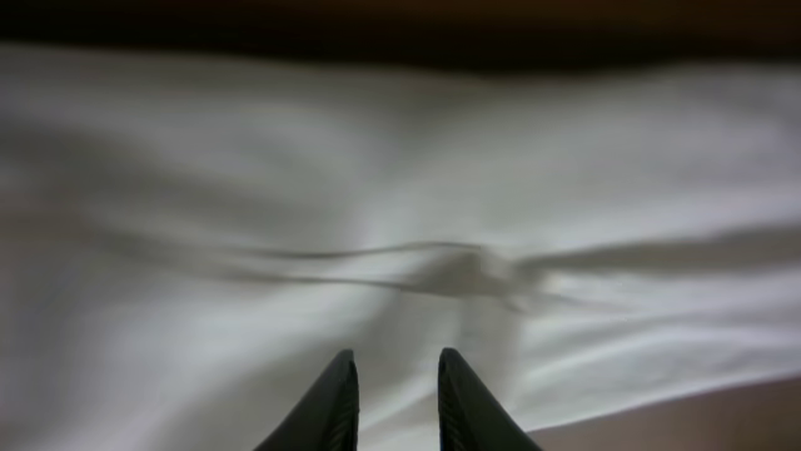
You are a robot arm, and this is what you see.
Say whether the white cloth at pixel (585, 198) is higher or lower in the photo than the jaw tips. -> Higher.
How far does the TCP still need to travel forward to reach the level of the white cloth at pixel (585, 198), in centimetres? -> Approx. 6.5 centimetres.
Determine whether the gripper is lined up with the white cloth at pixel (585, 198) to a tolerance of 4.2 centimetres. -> no
